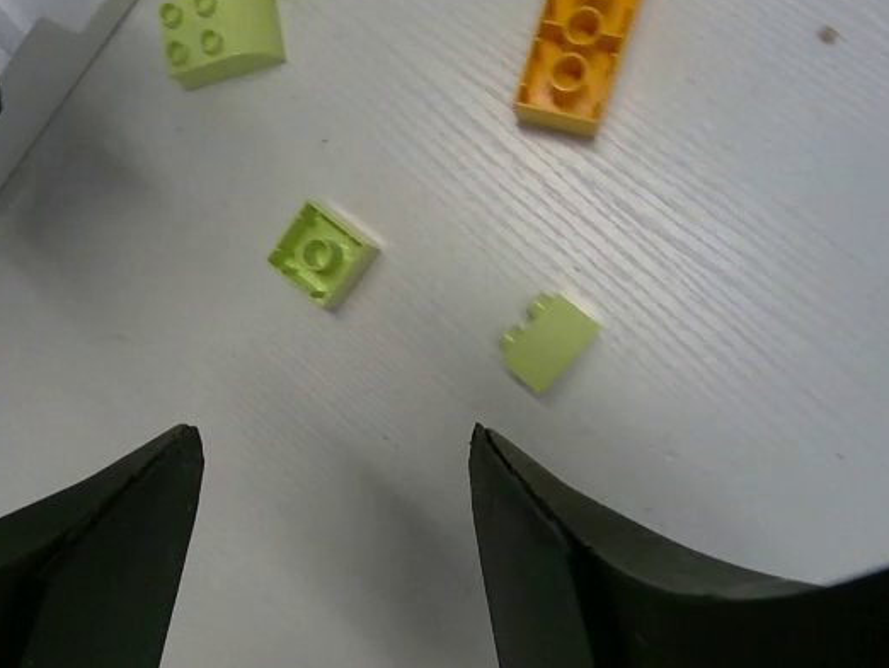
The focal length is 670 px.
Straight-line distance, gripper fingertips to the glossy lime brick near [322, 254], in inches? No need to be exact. 5 inches
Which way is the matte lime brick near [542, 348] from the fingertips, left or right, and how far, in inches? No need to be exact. right 3 inches
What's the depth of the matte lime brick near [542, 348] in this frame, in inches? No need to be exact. 9 inches
